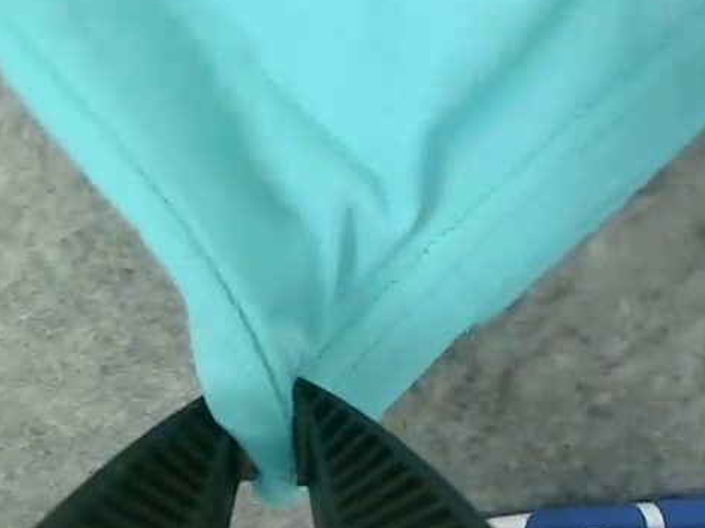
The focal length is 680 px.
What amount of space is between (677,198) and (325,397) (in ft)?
0.340

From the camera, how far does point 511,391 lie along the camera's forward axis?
17.9 centimetres

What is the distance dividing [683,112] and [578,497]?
0.108m

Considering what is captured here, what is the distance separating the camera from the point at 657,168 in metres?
0.157

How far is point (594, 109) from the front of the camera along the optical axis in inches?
5.84

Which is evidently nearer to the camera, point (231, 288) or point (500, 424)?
point (231, 288)

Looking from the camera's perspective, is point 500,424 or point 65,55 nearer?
point 65,55

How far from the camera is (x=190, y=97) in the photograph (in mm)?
133

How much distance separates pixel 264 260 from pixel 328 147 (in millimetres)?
27

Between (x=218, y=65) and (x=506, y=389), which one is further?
(x=506, y=389)

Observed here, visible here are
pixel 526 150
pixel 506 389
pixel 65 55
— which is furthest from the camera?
pixel 506 389

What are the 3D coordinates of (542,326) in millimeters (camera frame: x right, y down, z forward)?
(48, 16, 175)

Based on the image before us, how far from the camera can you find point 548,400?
0.182m

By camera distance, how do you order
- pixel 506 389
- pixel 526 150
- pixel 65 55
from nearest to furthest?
1. pixel 65 55
2. pixel 526 150
3. pixel 506 389

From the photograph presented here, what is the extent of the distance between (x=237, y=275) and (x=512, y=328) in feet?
0.243

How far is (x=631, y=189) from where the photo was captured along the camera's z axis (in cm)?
15.8

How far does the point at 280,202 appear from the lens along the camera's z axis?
0.141 meters

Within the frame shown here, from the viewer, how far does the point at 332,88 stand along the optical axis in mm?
139

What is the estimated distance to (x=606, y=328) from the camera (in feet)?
0.584

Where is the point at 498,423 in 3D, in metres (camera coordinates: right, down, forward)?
(0.039, 0.042, 0.182)

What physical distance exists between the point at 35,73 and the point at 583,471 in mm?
168

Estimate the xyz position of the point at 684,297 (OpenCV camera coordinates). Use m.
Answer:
(0.085, 0.009, 0.179)

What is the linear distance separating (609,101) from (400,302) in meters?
0.061
